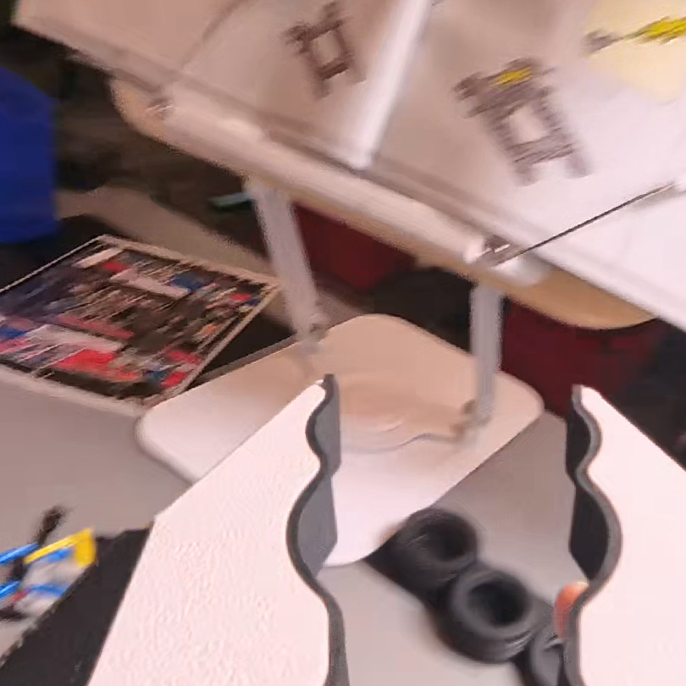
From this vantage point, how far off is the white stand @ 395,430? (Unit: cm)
42.1
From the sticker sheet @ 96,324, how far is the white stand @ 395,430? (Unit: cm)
22.7
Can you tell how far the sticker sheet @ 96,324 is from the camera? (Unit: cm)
51.3
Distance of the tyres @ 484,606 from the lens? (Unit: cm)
30.5
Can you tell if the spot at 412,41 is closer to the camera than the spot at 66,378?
Yes
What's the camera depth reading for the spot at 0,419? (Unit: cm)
41.8
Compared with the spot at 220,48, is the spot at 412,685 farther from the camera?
No
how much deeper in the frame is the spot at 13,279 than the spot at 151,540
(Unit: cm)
46.5
